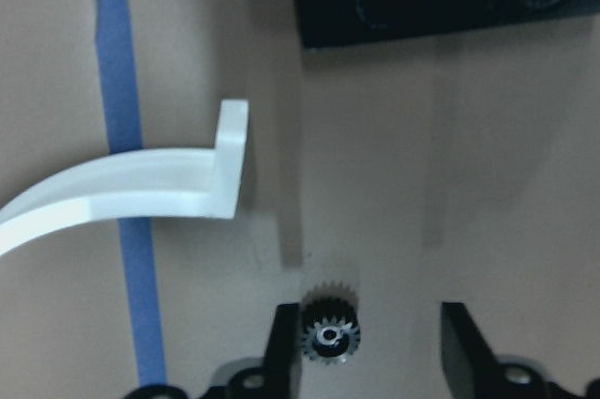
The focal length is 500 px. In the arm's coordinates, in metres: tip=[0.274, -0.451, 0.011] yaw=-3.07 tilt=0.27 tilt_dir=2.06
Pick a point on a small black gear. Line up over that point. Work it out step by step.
Small black gear: pixel (330, 318)
Going straight down, the gripper lands at: (359, 292)
Gap right in the image: about -0.012 m
Gap up in the image: about -0.004 m
Image right, in the arm's axes = (cos(yaw), sin(yaw)) = (cos(-3.07), sin(-3.07)) = (-0.997, -0.072)
Image up, in the arm's axes = (-sin(yaw), cos(yaw)) = (0.072, -0.997)
Move = gap right * image right + gap up * image up = -0.012 * (-0.997, -0.072) + (-0.004) * (0.072, -0.997) = (0.012, 0.005) m
Goal = tip + move = (0.274, -0.451) + (0.012, 0.005) = (0.286, -0.446) m
Length of the move = sqrt(0.012^2 + 0.005^2) = 0.013 m
Already lined up (within 0.02 m)? 0.013 < 0.02, so yes
